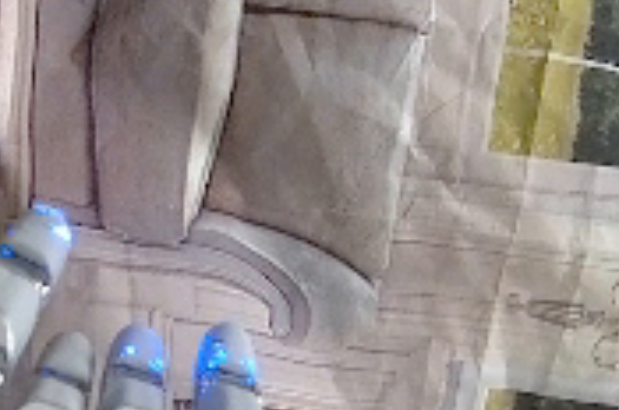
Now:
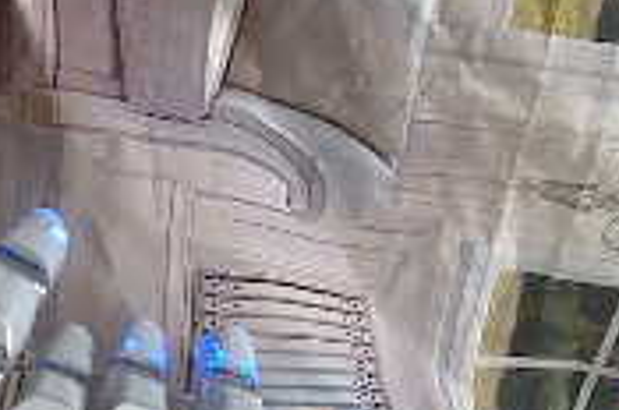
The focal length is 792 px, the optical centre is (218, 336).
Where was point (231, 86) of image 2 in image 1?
[211, 210]
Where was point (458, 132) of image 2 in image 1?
[440, 252]
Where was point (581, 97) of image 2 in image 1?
[563, 217]
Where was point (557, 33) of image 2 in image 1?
[535, 155]
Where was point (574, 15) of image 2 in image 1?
[552, 138]
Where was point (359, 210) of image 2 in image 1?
[343, 330]
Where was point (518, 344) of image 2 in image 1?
out of view
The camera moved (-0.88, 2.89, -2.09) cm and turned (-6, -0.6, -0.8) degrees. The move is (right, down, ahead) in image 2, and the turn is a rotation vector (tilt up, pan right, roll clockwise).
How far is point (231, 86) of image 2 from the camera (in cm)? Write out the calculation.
In image 1: (211, 210)
Lens distortion: small, but non-square pixels can throw off triangulation
Depth by eye ≈ 66.0 cm
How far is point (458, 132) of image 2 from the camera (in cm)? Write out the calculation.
In image 1: (440, 252)
Lens distortion: small, but non-square pixels can throw off triangulation
Depth by eye ≈ 66.6 cm
